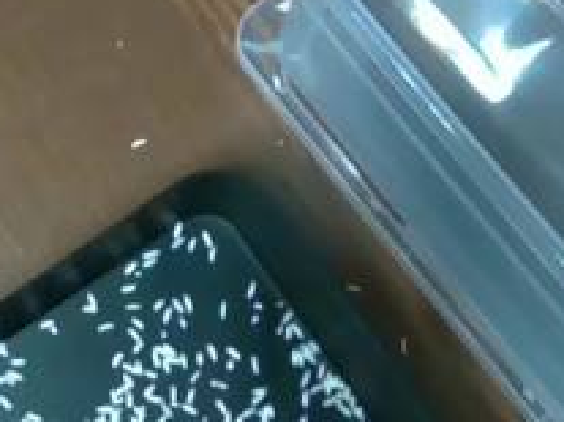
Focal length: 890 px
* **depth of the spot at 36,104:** 370 mm
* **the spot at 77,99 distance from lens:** 375 mm
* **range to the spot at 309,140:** 389 mm
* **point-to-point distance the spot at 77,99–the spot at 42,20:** 40 mm
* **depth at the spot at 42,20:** 378 mm
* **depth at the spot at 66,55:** 377 mm
